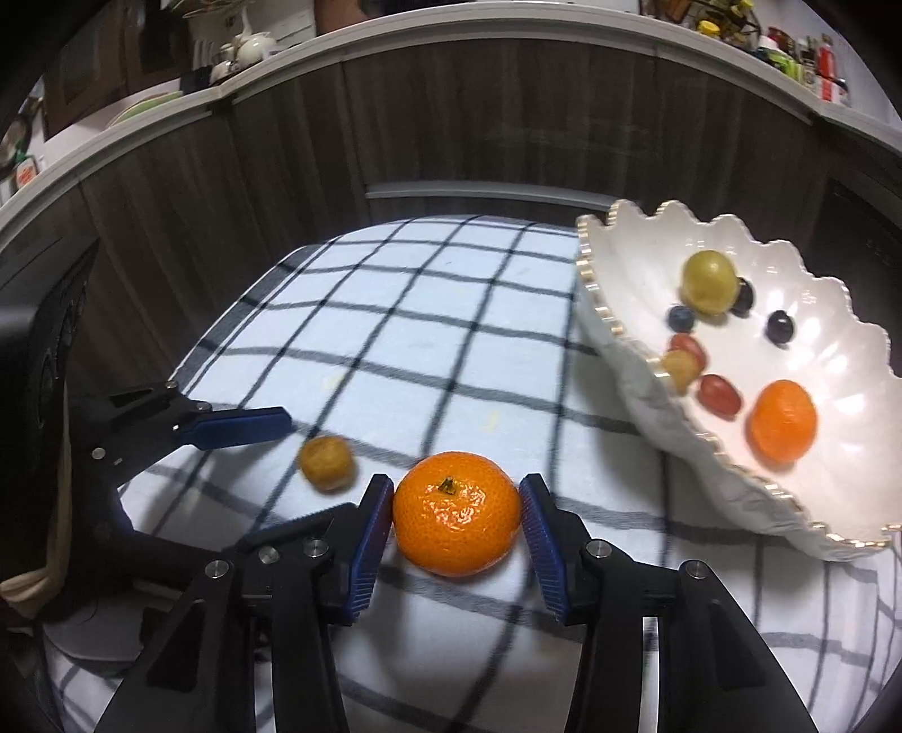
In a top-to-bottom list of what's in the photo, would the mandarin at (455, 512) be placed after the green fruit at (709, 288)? Yes.
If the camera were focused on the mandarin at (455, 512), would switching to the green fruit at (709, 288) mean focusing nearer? No.
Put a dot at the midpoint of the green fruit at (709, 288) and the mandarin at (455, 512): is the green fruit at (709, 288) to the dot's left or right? Right.
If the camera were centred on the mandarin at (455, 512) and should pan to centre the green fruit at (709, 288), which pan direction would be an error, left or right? Left.
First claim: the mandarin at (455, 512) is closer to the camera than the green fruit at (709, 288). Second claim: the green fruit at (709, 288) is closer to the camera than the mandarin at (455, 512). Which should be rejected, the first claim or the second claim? The second claim.
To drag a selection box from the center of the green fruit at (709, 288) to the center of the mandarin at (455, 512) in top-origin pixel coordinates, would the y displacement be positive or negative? Positive.
